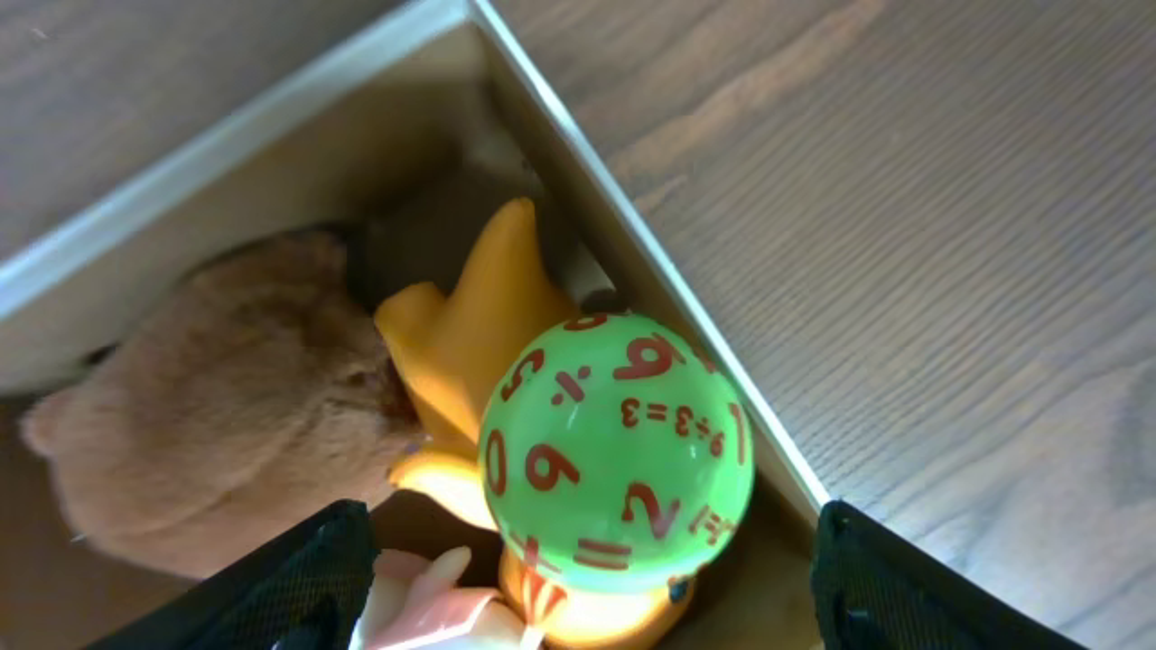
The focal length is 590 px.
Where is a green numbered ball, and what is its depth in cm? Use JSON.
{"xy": [616, 452], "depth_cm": 11.4}
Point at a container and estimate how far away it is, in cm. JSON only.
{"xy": [427, 102], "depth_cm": 16.6}
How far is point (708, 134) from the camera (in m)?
0.24
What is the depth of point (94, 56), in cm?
23.0
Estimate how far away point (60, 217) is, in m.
0.23
